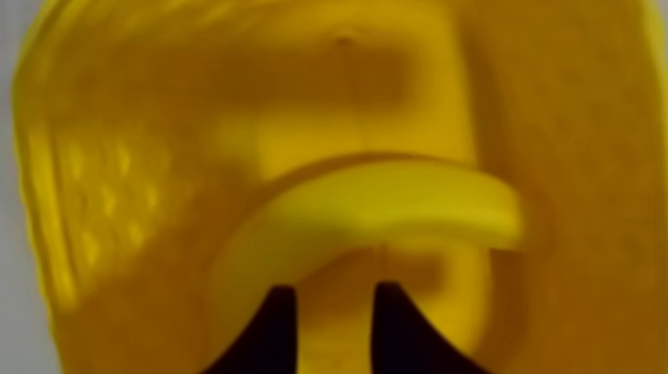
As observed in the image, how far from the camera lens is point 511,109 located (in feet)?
0.716

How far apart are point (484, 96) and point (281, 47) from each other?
8.9 centimetres

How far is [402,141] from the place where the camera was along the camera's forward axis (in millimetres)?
218

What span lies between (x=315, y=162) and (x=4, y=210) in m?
0.201

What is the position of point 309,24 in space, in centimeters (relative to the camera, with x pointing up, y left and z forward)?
(6.7, 1.0, 20.8)

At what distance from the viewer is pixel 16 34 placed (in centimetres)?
26.5

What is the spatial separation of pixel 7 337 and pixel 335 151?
0.244 m

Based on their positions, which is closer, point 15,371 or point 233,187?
point 233,187

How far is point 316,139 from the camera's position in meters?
0.221

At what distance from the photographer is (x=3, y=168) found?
10.64 inches

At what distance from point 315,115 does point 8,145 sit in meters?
0.194

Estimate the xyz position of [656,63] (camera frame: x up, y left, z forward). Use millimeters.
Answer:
(61, -158, 215)

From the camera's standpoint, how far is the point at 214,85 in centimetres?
21.0

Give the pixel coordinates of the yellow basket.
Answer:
[117,148]

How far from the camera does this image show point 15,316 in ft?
0.899

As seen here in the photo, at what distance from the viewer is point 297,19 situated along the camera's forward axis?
0.206 m

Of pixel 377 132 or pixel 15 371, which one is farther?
pixel 15 371

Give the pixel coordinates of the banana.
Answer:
(372, 209)
